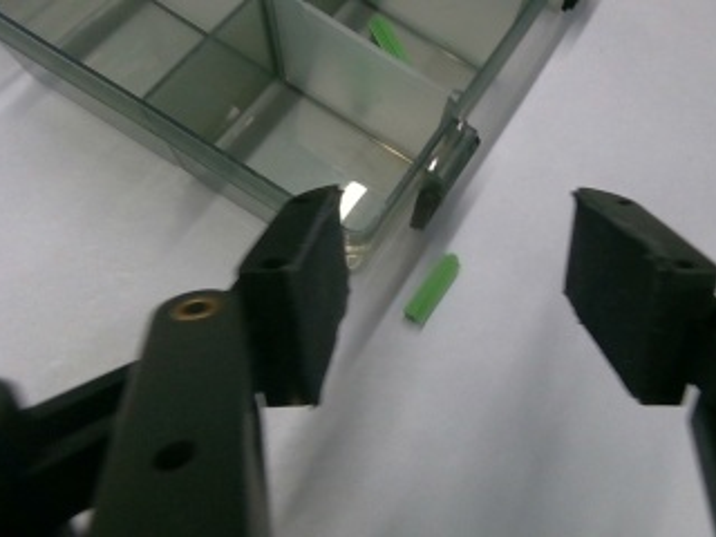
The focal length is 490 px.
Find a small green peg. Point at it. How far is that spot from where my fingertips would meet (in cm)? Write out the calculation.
Where the fingertips would meet: pixel (450, 247), depth: about 10.8 cm
Small green peg: pixel (432, 289), depth: about 15.3 cm
Ahead = object depth - fingertip depth = 15.3 - 10.8 = 4.5 cm
Right of the fingertips: about -0.4 cm
Down from the fingertips: about 1.1 cm
Straight-line distance = sqrt(ahead^2 + right^2 + down^2) = sqrt(4.5^2 + (-0.4)^2 + 1.1^2) = 4.6 cm
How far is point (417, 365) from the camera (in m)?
0.150
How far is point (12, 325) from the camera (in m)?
0.134
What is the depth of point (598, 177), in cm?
18.2
